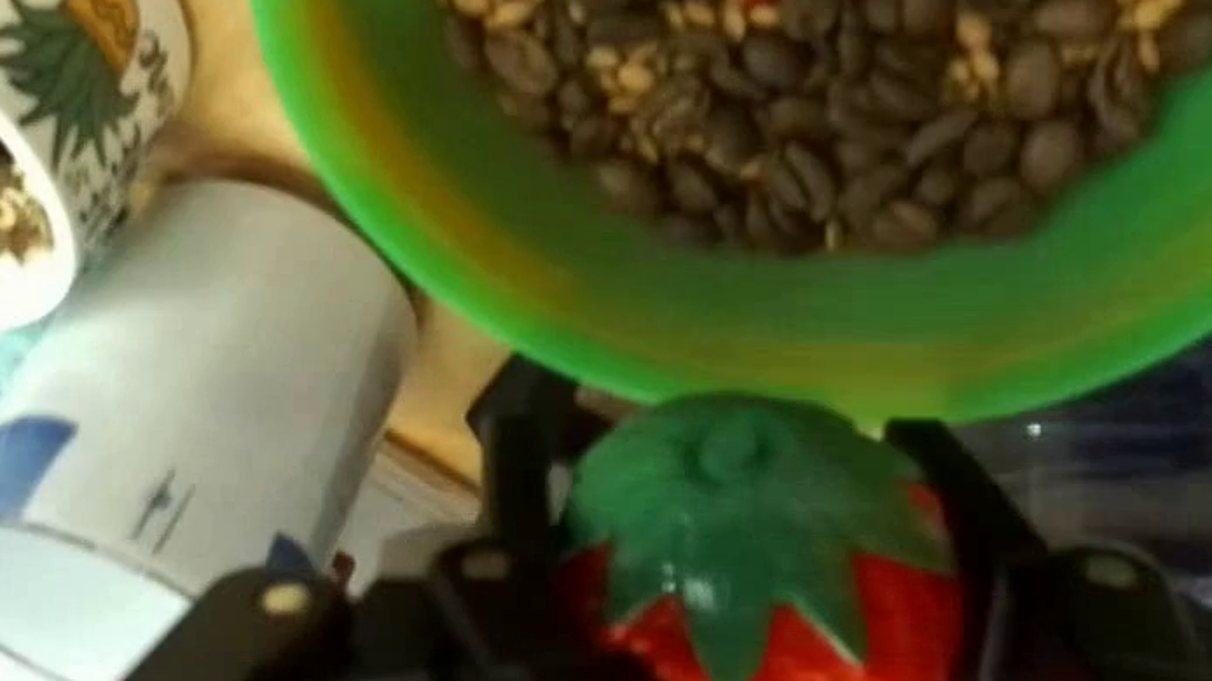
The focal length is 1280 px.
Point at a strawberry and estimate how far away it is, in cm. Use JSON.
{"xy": [757, 573], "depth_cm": 13.0}
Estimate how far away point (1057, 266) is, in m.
0.17
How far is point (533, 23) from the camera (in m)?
0.18
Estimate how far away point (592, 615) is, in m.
0.14
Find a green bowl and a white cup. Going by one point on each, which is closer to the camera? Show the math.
Green bowl: pixel (957, 334), depth ≈ 17.4 cm
White cup: pixel (159, 468), depth ≈ 22.0 cm
Depths: 17.4 < 22.0
Answer: green bowl
